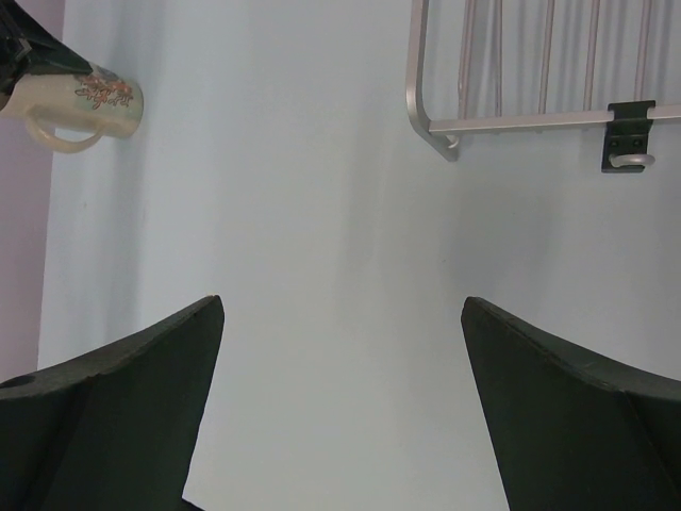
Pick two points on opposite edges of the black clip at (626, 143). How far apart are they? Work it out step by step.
Actual span: about 3.6 cm
Endpoints: (623, 172), (631, 102)
Span in pixels = sqrt((631 - 623)^2 + (172 - 102)^2) = 70 px
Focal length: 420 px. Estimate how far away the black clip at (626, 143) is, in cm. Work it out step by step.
Depth = focal length * actual span / span in pixels = 420 * 3.6 / 70 = 21.6 cm
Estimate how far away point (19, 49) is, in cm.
37.8
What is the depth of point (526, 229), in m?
0.287
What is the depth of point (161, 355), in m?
0.101
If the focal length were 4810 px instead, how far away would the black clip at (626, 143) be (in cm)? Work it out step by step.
Depth = focal length * actual span / span in pixels = 4810 * 3.6 / 70 = 247.4 cm
